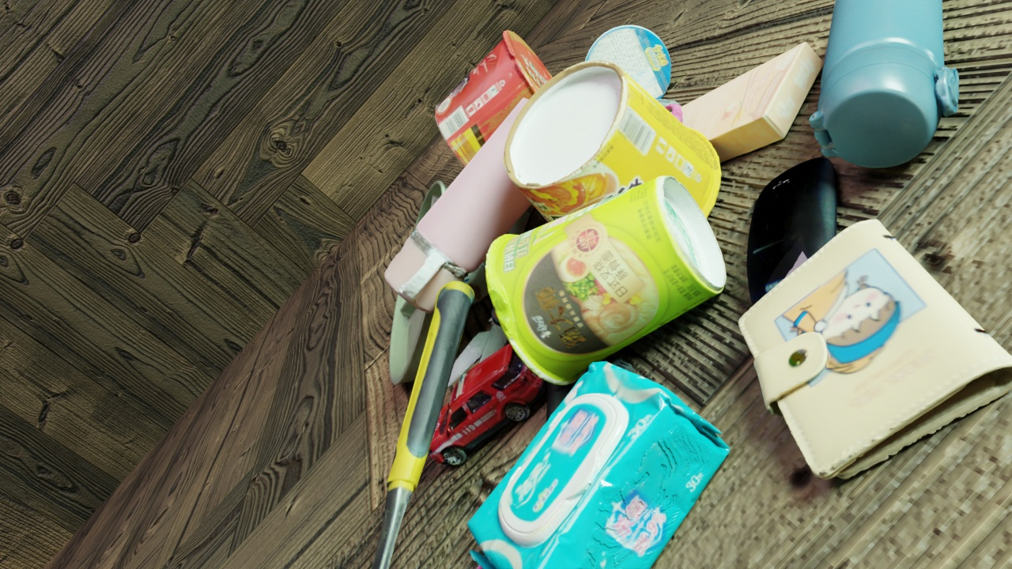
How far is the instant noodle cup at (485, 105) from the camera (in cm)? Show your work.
Opposite edges: (532, 49), (444, 138)
Actual size parallel to the image plane ≈ 12.9 cm
Size in pixels = √((532 - 444)² + (138 - 49)²) = 125 px
Focal length ≈ 730 px
Depth = focal length · actual size / size in pixels = 730 · 12.9 / 125 = 75.3 cm
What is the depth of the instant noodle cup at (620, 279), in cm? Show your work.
Opposite edges: (504, 332), (702, 211)
Actual size parallel to the image plane ≈ 15.0 cm
Size in pixels = √((702 - 504)² + (332 - 211)²) = 232 px
Depth = focal length · actual size / size in pixels = 730 · 15.0 / 232 = 47.2 cm
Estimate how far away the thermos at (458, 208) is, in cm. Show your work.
Opposite edges: (528, 103), (384, 276)
Actual size parallel to the image plane ≈ 19.3 cm
Size in pixels = √((528 - 384)² + (276 - 103)²) = 225 px
Depth = focal length · actual size / size in pixels = 730 · 19.3 / 225 = 62.6 cm
